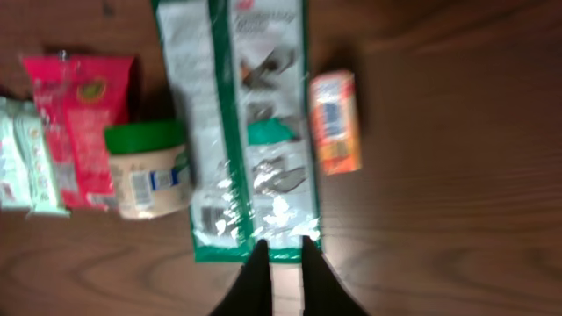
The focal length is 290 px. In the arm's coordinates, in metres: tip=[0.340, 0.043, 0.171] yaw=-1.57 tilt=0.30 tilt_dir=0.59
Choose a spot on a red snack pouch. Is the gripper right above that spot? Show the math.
Red snack pouch: pixel (81, 82)
Spot straight below the gripper: (311, 162)
Offset right in the image ≈ -0.223 m
Offset up in the image ≈ 0.073 m
Image right, in the arm's axes = (cos(yaw), sin(yaw)) = (cos(-1.57), sin(-1.57)) = (0.001, -1.000)
Image up, in the arm's axes = (-sin(yaw), cos(yaw)) = (1.000, 0.001)
Move = offset right × image right + offset up × image up = -0.223 × (0.001, -1.000) + 0.073 × (1.000, 0.001) = (0.073, 0.223) m
Goal = tip + move = (0.340, 0.043) + (0.073, 0.223) = (0.413, 0.266) m
Distance to move = √(0.073² + 0.223²) = 0.235 m
Lined up (within 0.02 m)? 0.235 ≥ 0.02, so no
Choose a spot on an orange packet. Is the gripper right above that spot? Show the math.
Orange packet: pixel (332, 88)
Spot straight below the gripper: (311, 162)
Offset right in the image ≈ 0.016 m
Offset up in the image ≈ 0.064 m
Image right, in the arm's axes = (cos(yaw), sin(yaw)) = (cos(-1.57), sin(-1.57)) = (0.001, -1.000)
Image up, in the arm's axes = (-sin(yaw), cos(yaw)) = (1.000, 0.001)
Move = offset right × image right + offset up × image up = 0.016 × (0.001, -1.000) + 0.064 × (1.000, 0.001) = (0.064, -0.016) m
Goal = tip + move = (0.340, 0.043) + (0.064, -0.016) = (0.404, 0.027) m
Distance to move = √(0.064² + (-0.016)²) = 0.066 m
Lined up (within 0.02 m)? 0.066 ≥ 0.02, so no
